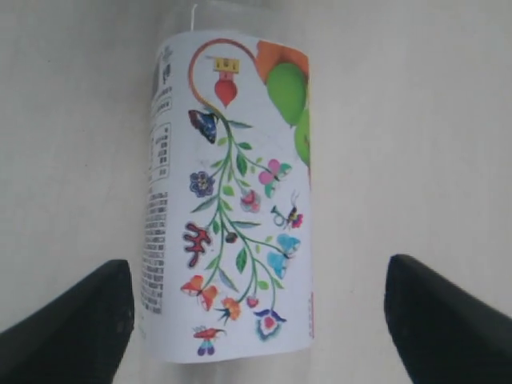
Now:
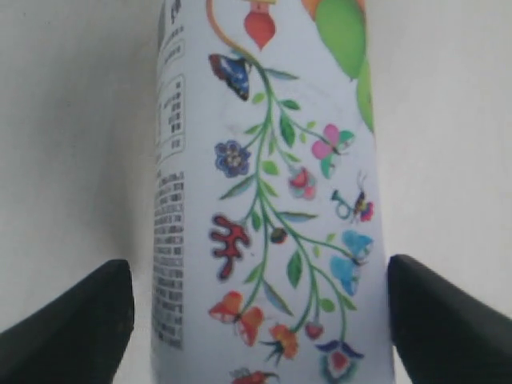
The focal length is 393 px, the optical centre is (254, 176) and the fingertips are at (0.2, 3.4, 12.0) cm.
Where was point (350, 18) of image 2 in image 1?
[294, 82]
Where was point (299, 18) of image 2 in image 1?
[255, 83]
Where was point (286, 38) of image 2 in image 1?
[245, 98]
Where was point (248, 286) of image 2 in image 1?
[208, 271]
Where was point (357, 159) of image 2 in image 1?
[292, 184]
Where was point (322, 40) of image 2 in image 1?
[270, 99]
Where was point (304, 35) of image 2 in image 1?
[257, 96]
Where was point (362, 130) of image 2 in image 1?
[297, 162]
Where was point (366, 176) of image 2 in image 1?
[298, 196]
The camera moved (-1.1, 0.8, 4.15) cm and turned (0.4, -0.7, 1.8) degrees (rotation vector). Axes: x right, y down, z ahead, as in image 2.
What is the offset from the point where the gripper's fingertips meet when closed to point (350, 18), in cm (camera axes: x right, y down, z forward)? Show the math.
Match in image 1: (294, 82)
Lens distortion: small
Without the rotation = (294, 82) rotated by (-0.4, 0.7, -1.8) degrees = (296, 83)
Disparity in y = 83 − 18 = 65 px
Pixels from centre = 83 − 176 = -93 px
Depth = (focal length × move down − pixels from centre × move ahead) / disparity = (393 × 0.8 − (-93) × 4.15) / 65 = (314.4 − (-385.95)) / 65 = 700.35 / 65 = 10.8 cm
Right of the camera = (x − centre x) × depth / focal length = (350 − 254) × 10.8 / 393 = 2.6 cm
Down from the camera = (y − centre y) × depth / focal length = (18 − 176) × 10.8 / 393 = -4.3 cm
From the fingertips = (right, down, depth) − fingertips = (2.6, -4.3, 10.8) − (0.2, 3.4, 12.0) = (2.4, -7.7, -1.2) cm
Would closing now pinch that exact spot? no
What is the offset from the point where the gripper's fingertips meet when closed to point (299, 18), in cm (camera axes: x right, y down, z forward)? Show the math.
Match in image 1: (255, 83)
Lens distortion: small
Without the rotation = (255, 83) rotated by (-0.4, 0.7, -1.8) degrees = (257, 86)
Disparity in y = 86 − 18 = 68 px
Pixels from centre = 86 − 176 = -90 px
Depth = (focal length × move down − pixels from centre × move ahead) / disparity = (393 × 0.8 − (-90) × 4.15) / 68 = (314.4 − (-373.5)) / 68 = 687.9 / 68 = 10.1 cm
Right of the camera = (x − centre x) × depth / focal length = (299 − 254) × 10.1 / 393 = 1.2 cm
Down from the camera = (y − centre y) × depth / focal length = (18 − 176) × 10.1 / 393 = -4.1 cm
From the fingertips = (right, down, depth) − fingertips = (1.2, -4.1, 10.1) − (0.2, 3.4, 12.0) = (1.0, -7.5, -1.9) cm
Would closing now pinch that exact spot? no
